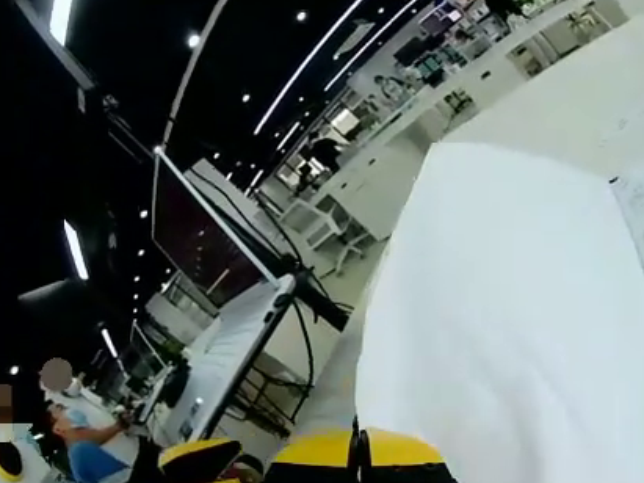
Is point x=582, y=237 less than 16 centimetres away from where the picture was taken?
No
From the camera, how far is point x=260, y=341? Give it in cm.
37.5
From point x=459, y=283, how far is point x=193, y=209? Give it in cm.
34.3
